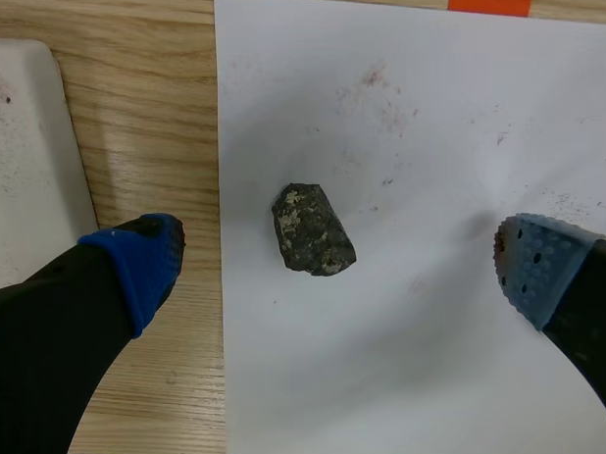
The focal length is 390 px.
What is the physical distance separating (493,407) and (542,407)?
0.066 ft

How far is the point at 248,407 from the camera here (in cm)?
16.7

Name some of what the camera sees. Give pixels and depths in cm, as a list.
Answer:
- white block [20,167]: 10.7 cm

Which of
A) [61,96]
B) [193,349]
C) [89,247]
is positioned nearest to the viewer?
[89,247]

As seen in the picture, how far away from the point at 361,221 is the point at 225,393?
0.325 ft

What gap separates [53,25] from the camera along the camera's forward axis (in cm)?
10.2

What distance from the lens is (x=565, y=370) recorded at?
0.483ft

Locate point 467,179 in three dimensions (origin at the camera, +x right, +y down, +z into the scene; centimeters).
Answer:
(4.9, -1.4, 11.4)

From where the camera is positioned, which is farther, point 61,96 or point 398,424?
point 398,424

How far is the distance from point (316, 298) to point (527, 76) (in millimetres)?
93

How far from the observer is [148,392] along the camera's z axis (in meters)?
0.167

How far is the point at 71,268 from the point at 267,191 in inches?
2.35

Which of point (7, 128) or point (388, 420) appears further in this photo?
point (388, 420)

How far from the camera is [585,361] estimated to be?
7.9cm

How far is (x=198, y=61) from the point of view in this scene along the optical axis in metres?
0.104

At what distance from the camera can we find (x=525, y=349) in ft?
0.472

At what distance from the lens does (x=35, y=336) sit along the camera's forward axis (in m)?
0.063

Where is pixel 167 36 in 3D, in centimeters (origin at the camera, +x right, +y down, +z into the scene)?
(-3.6, -5.0, 10.1)
